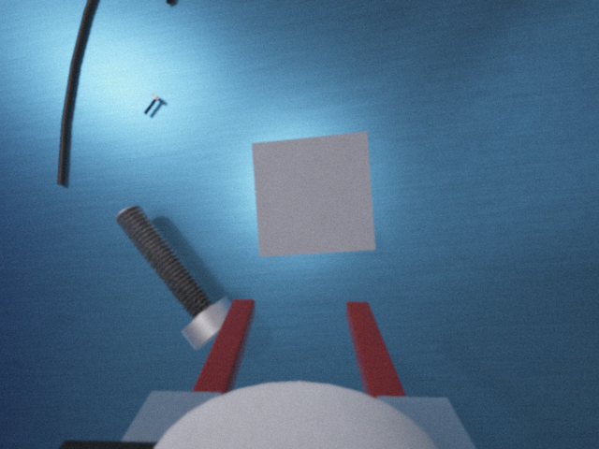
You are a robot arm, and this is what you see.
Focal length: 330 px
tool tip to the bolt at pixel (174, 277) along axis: 0.063 m.
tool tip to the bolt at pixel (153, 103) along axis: 0.119 m.
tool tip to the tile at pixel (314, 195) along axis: 0.085 m.
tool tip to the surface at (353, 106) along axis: 0.104 m.
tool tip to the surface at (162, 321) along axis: 0.082 m.
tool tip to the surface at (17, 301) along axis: 0.099 m.
